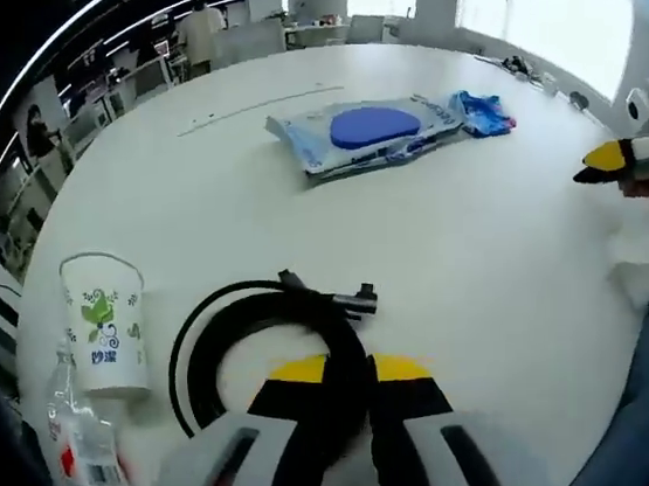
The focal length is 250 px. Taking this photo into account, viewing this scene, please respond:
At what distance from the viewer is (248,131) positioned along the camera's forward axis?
29.1 centimetres

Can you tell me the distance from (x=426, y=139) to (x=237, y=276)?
8.75 inches

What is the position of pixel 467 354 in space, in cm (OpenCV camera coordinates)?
(8.1, 6.5, 11.4)

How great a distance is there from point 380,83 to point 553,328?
46.5 cm

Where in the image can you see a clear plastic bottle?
(80, 443)

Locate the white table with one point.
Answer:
[495, 262]

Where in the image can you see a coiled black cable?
(220, 338)

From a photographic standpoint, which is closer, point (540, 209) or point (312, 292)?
point (312, 292)

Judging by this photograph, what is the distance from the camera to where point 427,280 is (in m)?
0.147

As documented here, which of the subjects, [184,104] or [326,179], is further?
[184,104]

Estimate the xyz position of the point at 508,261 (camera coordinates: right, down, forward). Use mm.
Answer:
(137, 13, 147)

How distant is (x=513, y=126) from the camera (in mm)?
270

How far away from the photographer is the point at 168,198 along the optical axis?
22.6cm

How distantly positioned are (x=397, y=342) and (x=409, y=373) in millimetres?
41

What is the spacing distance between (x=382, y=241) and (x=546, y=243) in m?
0.155

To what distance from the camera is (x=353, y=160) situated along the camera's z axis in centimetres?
21.2

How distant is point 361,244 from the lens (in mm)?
168

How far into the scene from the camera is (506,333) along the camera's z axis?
0.116 meters

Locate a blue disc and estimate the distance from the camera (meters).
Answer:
(365, 131), 0.235 meters

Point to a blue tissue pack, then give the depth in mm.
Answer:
(482, 112), 283 mm

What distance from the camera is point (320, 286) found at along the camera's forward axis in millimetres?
152

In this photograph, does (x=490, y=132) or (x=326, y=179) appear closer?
(x=326, y=179)
